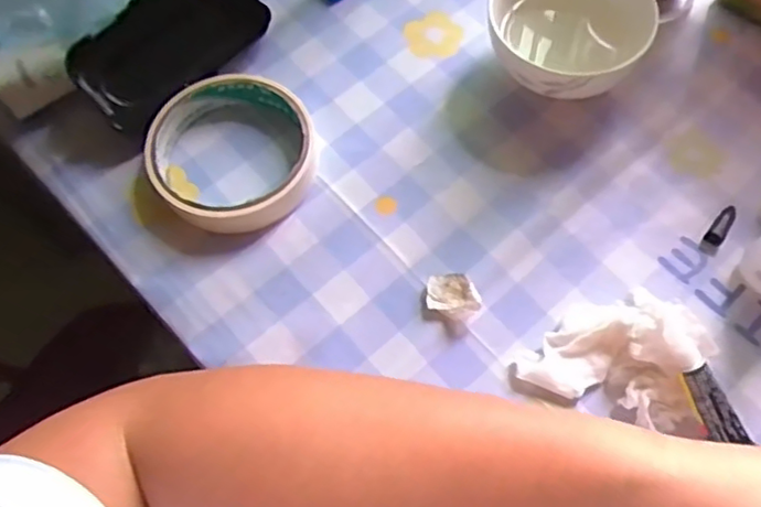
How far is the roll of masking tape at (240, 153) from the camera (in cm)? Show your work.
Endpoints: (143, 153), (317, 153)
Actual size ≈ 9.4 cm
Apparent size = 317 - 143 = 174 px
Focal length ≈ 680 px
Distance from the camera = focal length · actual size / apparent size = 680 · 9.4 / 174 = 36.7 cm
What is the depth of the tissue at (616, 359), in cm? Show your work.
Endpoints: (510, 370), (706, 431)
Actual size ≈ 9.7 cm
Apparent size = √((706 - 510)² + (431 - 370)²) = 205 px
Distance from the camera = focal length · actual size / apparent size = 680 · 9.7 / 205 = 32.2 cm
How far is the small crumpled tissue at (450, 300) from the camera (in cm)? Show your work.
Endpoints: (425, 298), (481, 298)
Actual size ≈ 2.8 cm
Apparent size = 481 - 425 = 56 px
Distance from the camera = focal length · actual size / apparent size = 680 · 2.8 / 56 = 34.0 cm
